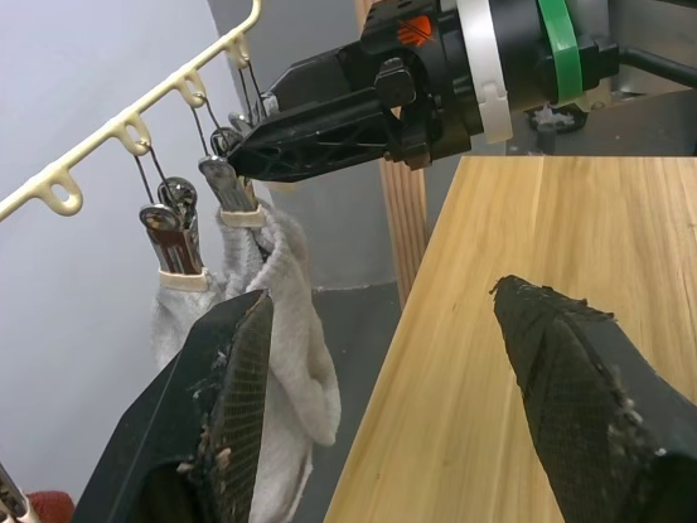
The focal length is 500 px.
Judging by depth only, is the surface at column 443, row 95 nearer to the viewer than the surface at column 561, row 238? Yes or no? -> yes
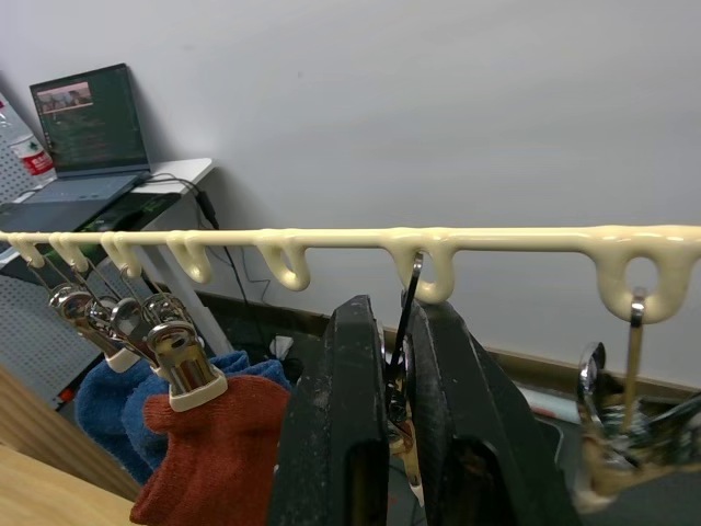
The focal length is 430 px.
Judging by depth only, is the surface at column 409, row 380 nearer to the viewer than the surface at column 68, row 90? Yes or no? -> yes
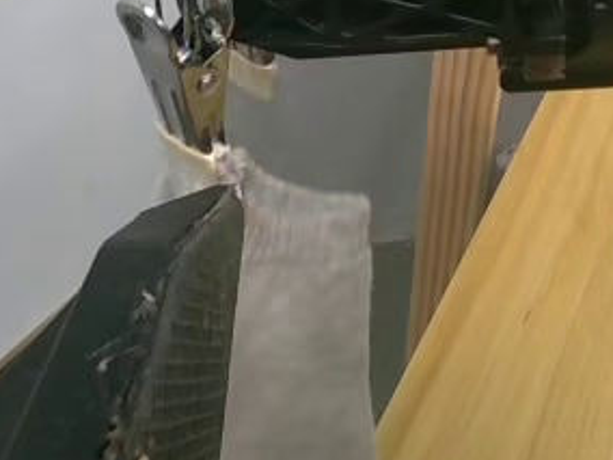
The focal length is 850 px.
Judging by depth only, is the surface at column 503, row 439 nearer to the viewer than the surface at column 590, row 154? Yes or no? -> yes
